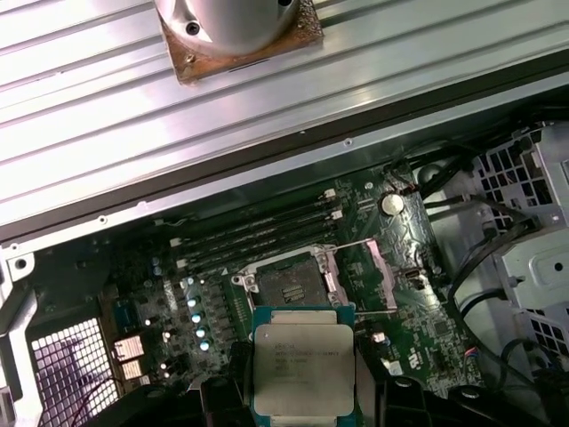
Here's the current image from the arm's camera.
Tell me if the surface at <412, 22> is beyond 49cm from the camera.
no
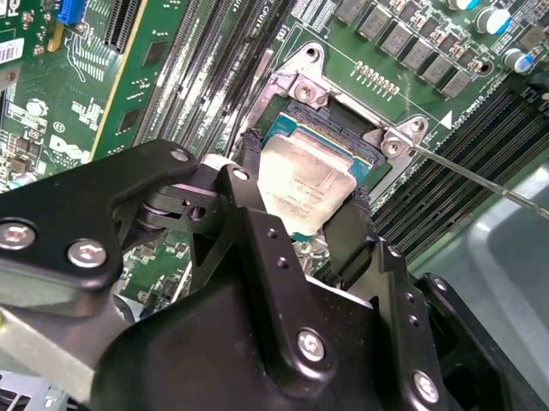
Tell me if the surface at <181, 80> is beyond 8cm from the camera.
yes
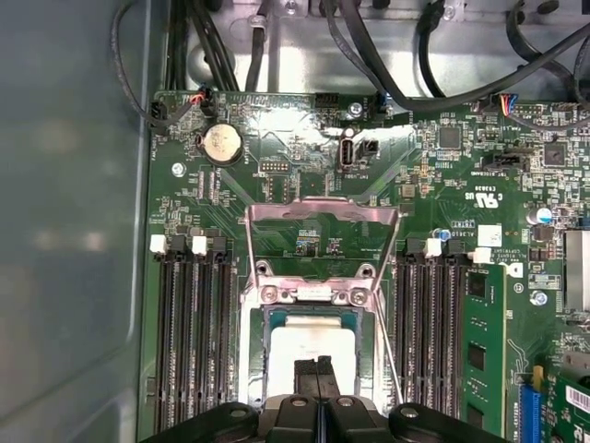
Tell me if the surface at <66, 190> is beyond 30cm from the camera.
no
